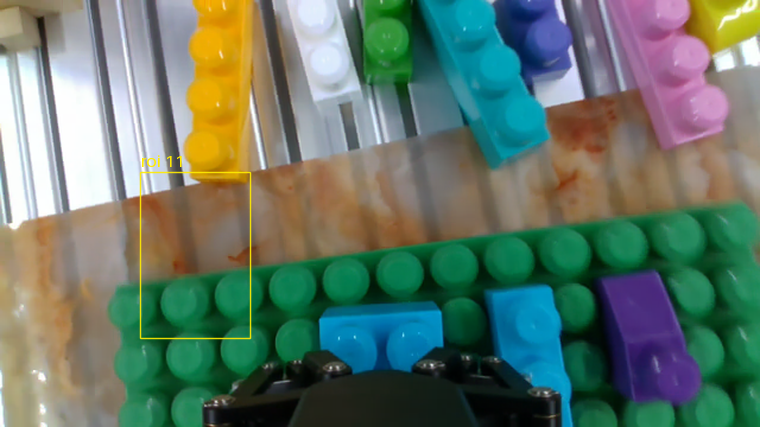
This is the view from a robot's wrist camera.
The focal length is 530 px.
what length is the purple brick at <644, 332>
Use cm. 6.2 centimeters
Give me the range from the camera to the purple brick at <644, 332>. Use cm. 26.6 centimeters
